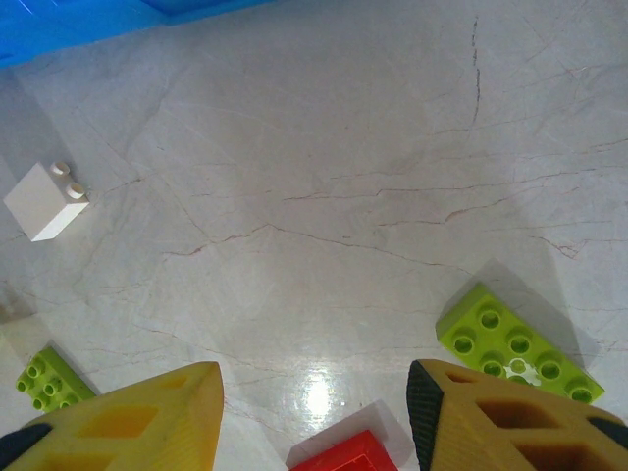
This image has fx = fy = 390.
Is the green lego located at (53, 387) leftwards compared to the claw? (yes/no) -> Yes.
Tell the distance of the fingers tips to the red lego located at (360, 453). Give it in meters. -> 0.122
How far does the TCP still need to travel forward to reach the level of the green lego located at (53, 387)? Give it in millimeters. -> 109
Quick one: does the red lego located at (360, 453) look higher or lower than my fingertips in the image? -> Lower.
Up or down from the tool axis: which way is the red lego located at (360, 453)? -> down
